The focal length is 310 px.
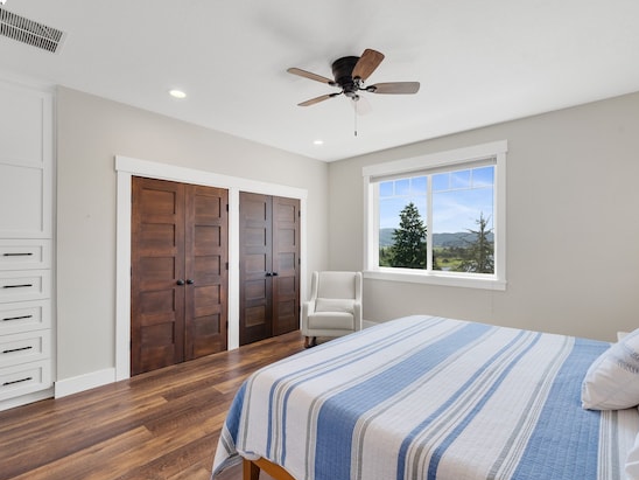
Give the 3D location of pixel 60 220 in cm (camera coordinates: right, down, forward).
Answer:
(-223, -17, 273)

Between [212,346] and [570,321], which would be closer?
[570,321]

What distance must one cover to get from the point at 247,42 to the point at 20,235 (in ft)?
7.75

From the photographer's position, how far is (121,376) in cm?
304

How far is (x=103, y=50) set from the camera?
2221 mm

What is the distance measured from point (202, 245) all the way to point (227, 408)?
5.95 ft

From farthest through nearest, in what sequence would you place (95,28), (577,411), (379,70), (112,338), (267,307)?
1. (267,307)
2. (112,338)
3. (379,70)
4. (95,28)
5. (577,411)

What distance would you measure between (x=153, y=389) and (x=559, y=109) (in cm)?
472

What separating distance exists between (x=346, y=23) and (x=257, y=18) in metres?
0.54

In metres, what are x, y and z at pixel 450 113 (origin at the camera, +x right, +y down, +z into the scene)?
(1.37, -1.31, 3.19)

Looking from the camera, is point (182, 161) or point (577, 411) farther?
point (182, 161)

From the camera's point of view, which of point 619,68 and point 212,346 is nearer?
point 619,68

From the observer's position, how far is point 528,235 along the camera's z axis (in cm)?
326

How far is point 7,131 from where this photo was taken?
2.53 m

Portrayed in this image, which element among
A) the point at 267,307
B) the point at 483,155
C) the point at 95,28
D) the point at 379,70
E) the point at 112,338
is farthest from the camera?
the point at 267,307

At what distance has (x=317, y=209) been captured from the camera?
5.06 meters

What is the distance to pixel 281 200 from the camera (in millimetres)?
4515

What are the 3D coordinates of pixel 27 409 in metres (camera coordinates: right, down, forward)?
(-2.32, 1.34, 2.53)

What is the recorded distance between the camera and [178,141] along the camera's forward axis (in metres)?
3.46

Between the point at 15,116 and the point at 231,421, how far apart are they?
2949mm

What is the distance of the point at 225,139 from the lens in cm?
388

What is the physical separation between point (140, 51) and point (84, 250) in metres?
1.78

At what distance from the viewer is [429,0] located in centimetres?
169
